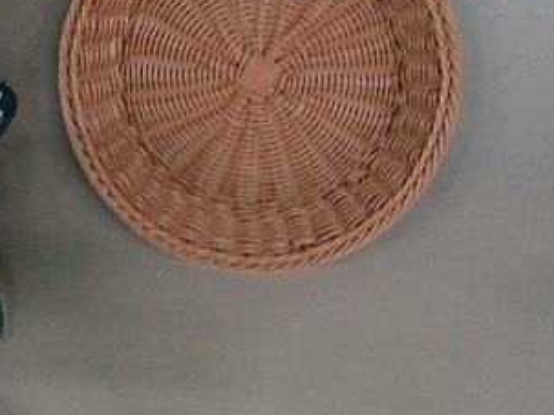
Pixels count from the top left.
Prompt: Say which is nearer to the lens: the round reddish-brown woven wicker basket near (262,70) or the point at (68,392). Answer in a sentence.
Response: That's the round reddish-brown woven wicker basket near (262,70).

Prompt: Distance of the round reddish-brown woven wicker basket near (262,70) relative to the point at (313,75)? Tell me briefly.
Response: Straight line: 4.0 centimetres.

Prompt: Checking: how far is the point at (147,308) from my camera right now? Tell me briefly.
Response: Roughly 61.7 centimetres from the viewpoint.

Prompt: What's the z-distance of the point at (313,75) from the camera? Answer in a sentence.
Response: It's roughly 55.0 centimetres from the lens.

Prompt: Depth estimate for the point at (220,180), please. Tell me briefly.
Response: Estimated at 57.4 centimetres.

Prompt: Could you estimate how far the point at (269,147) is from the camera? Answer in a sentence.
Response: I'd estimate 56.6 centimetres.

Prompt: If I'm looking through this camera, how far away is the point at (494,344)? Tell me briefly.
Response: Estimated at 62.6 centimetres.

